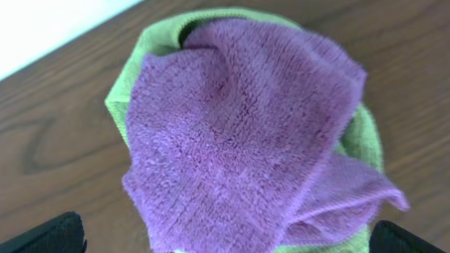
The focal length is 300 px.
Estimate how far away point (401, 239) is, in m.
0.080
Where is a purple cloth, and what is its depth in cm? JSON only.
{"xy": [241, 186], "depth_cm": 17.9}
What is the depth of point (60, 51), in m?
0.286
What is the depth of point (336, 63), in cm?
19.6
